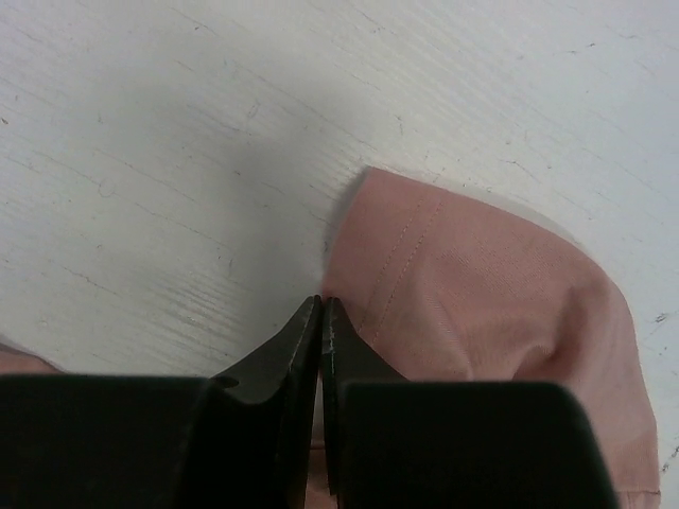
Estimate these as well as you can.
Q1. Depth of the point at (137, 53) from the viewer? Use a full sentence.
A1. From the lens, the point at (137, 53) is about 126 millimeters away.

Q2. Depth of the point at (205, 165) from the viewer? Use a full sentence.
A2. From the lens, the point at (205, 165) is about 135 millimeters away.

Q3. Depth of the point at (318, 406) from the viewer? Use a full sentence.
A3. From the lens, the point at (318, 406) is about 43 millimeters away.

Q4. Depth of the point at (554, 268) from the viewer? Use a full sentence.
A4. From the lens, the point at (554, 268) is about 148 millimeters away.

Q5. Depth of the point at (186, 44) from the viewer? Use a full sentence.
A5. From the lens, the point at (186, 44) is about 127 millimeters away.

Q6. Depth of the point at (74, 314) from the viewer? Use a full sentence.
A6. From the lens, the point at (74, 314) is about 139 millimeters away.

